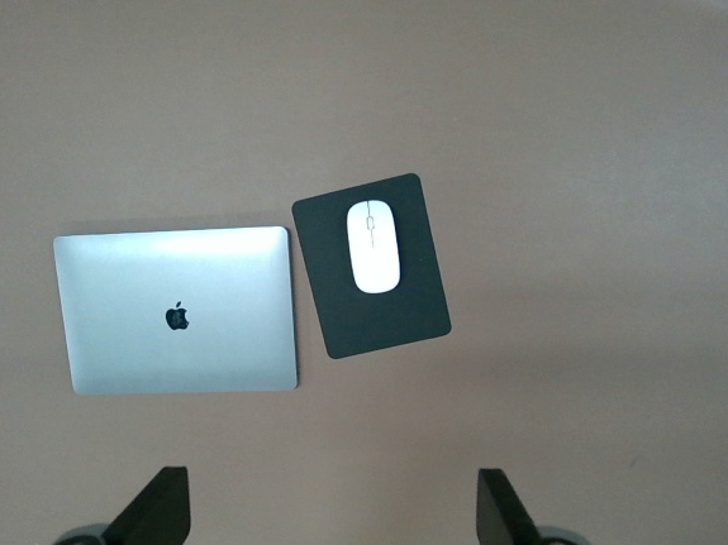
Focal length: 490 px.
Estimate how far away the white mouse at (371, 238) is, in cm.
59.8
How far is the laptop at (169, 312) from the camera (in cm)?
65.0
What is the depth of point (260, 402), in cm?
65.5
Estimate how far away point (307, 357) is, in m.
0.64
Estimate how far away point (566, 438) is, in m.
0.65
